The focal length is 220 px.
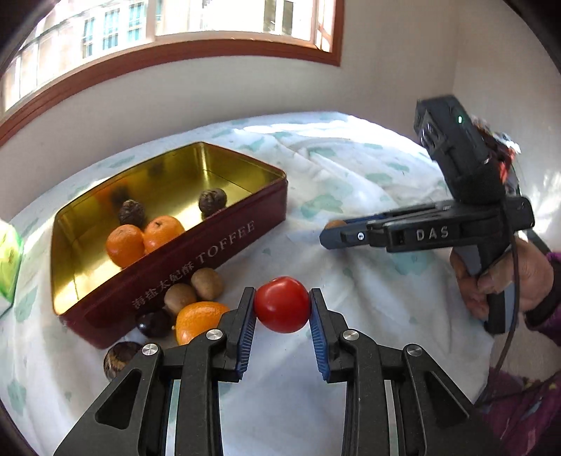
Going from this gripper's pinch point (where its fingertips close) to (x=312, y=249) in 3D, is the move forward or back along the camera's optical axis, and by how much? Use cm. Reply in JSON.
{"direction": "forward", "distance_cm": 7.0}

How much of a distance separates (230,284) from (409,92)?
5.709 feet

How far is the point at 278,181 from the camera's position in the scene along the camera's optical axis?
0.19m

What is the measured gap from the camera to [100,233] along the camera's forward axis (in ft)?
0.65

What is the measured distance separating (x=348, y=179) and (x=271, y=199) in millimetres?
149

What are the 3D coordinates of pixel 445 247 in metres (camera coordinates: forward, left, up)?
(0.101, -0.097, -0.005)

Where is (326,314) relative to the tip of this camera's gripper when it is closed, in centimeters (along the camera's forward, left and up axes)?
(-3.6, -2.1, -0.1)

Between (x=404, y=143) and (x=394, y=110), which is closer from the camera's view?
(x=404, y=143)

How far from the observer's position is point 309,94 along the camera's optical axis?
759mm

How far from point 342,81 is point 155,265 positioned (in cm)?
107.6

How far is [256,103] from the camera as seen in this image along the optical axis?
0.67 m

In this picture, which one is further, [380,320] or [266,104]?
[266,104]

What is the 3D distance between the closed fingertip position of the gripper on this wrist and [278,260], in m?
0.06

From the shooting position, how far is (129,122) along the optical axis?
0.45 metres

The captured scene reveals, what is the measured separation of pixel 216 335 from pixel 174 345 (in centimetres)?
7.9

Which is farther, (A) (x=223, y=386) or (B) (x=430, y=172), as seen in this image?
(B) (x=430, y=172)

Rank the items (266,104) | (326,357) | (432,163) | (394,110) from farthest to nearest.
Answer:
(394,110) > (266,104) > (432,163) > (326,357)

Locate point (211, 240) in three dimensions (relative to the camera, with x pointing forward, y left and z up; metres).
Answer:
(0.158, 0.053, -0.002)

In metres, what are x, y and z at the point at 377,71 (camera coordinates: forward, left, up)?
(0.851, -0.540, 0.939)

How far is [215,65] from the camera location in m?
0.49

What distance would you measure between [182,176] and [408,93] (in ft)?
5.42

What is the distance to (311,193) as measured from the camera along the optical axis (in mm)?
274

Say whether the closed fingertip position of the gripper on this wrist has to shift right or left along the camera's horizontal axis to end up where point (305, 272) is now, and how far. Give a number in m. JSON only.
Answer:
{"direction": "right", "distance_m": 0.021}

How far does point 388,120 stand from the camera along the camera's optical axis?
1172 millimetres

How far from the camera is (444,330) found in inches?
5.29

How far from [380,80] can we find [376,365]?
139.3cm

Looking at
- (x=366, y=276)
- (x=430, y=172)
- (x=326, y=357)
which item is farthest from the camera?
(x=430, y=172)
